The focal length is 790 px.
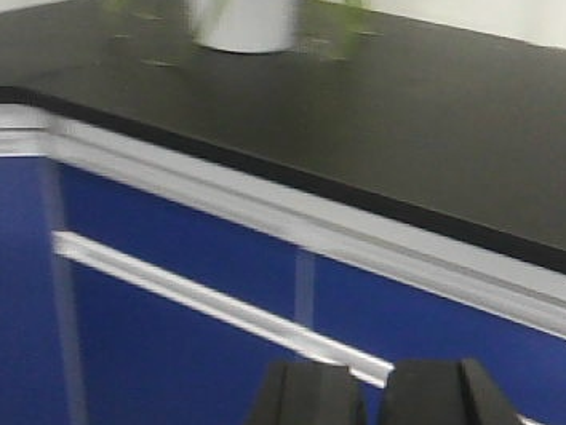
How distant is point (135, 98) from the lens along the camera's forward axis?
97.8 cm

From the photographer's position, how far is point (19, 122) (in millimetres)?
1017

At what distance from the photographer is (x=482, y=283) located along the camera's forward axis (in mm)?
755

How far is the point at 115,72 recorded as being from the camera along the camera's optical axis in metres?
1.05

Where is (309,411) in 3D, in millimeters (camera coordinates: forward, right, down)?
(101, 3, 25)

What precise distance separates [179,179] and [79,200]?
0.18m

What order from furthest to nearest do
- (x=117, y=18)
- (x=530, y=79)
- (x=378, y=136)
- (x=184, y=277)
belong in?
(x=117, y=18), (x=530, y=79), (x=184, y=277), (x=378, y=136)

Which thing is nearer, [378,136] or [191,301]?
[378,136]

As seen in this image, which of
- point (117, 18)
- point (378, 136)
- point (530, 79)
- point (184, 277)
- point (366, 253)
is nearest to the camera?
point (366, 253)

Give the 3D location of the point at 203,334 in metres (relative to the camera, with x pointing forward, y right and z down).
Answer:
(1.005, -0.098, 0.153)

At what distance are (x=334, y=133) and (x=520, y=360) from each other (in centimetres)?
32.1

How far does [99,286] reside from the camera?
107.8cm

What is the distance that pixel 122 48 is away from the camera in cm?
113.9

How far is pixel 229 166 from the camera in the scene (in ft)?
2.86

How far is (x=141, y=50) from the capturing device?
113.5cm

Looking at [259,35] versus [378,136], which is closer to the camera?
[378,136]

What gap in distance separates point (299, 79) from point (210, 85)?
0.392 ft

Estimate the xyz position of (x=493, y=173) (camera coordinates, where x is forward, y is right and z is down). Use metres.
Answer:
(0.806, 0.219, -0.041)

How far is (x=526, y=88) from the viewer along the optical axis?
1.04 meters

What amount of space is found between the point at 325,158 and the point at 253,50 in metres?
0.39

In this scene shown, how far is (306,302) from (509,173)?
0.881 feet

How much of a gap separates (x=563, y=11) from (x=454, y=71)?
365 millimetres

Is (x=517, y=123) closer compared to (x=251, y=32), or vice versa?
(x=517, y=123)
